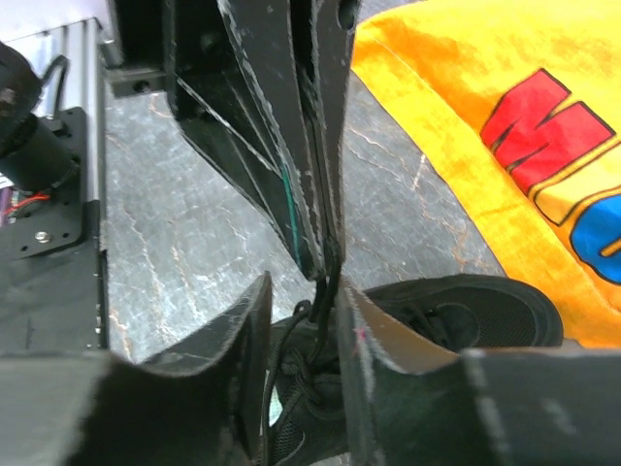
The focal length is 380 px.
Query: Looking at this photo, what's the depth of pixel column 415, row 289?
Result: 24.4 cm
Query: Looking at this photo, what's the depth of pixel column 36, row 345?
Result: 31.6 cm
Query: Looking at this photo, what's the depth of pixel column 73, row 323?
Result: 32.3 cm
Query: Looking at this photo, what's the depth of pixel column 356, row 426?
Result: 7.9 cm
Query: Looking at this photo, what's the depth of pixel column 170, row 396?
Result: 4.4 cm
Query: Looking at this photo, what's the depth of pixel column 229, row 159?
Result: 14.1 cm
